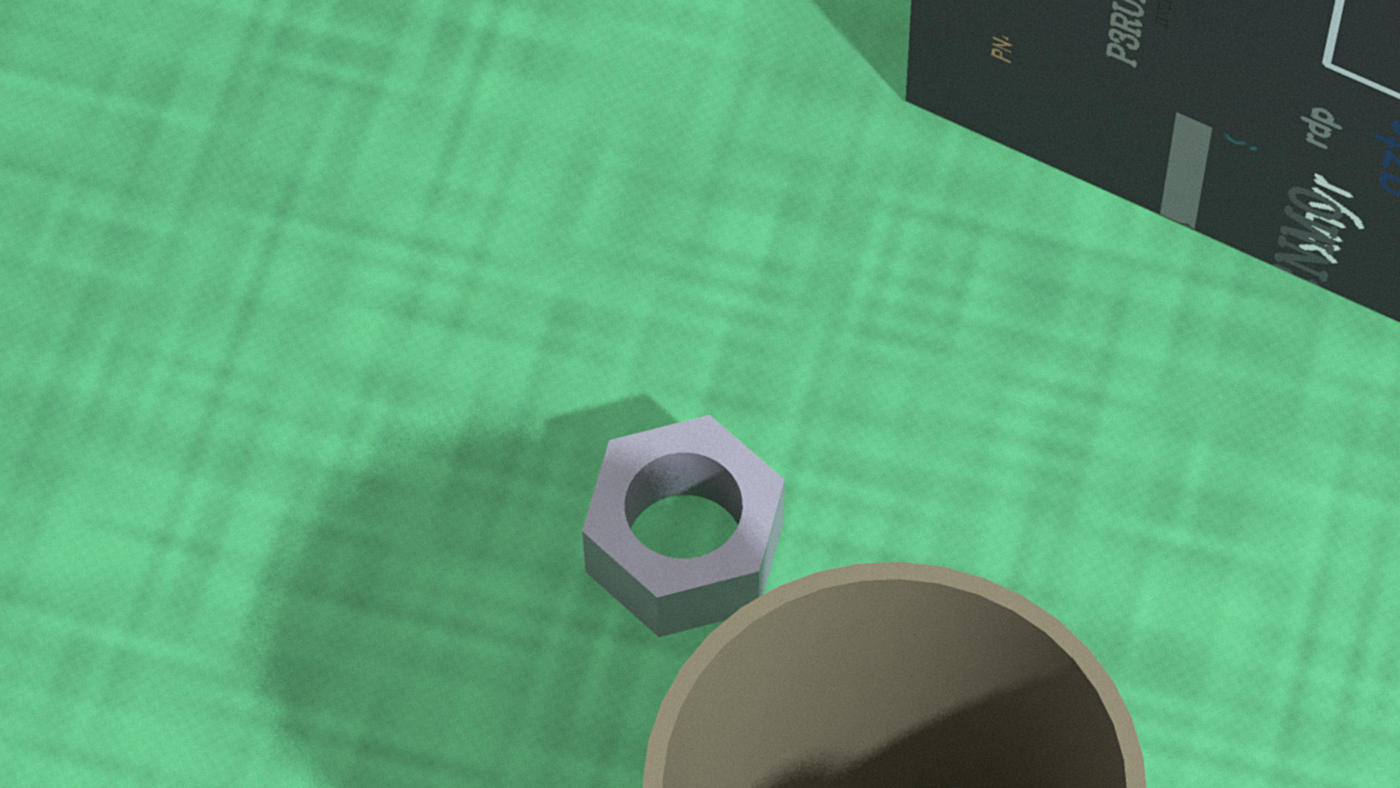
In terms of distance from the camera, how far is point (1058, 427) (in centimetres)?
79.7

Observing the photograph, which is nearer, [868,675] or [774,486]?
[868,675]

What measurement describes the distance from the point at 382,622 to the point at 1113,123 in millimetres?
161

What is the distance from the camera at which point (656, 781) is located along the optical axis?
66.5cm

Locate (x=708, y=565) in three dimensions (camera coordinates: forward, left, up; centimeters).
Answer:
(76.6, -0.1, -3.0)

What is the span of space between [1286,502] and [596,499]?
12.5cm

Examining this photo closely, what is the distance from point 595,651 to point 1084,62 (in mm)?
137

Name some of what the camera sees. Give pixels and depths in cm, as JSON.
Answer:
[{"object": "nut", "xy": [676, 472], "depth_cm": 78.3}]

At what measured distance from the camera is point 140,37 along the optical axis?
83.9cm

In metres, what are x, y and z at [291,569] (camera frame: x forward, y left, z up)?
(0.786, 0.073, -0.031)

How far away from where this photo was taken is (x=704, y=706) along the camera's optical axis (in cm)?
68.1

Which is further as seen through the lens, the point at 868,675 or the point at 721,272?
the point at 721,272

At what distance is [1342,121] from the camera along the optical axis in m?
0.76

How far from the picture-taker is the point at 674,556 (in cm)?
78.6

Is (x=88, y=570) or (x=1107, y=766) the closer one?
(x=1107, y=766)

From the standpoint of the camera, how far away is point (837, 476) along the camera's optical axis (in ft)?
2.60

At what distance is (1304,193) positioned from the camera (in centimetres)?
78.5

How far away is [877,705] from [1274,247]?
0.14 meters
